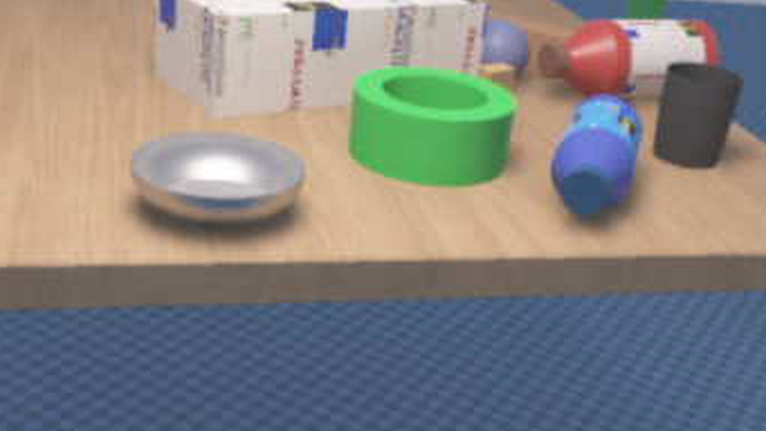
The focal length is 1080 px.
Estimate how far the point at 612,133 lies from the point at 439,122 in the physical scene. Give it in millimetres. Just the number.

113

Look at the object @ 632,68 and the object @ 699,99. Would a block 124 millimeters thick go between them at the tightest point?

No

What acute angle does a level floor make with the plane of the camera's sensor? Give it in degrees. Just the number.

66

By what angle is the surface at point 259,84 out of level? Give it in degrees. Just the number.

90

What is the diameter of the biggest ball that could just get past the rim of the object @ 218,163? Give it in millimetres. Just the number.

98

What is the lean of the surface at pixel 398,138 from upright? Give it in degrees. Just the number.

0

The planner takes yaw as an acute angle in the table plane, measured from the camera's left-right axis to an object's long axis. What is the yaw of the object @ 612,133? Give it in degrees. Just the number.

74

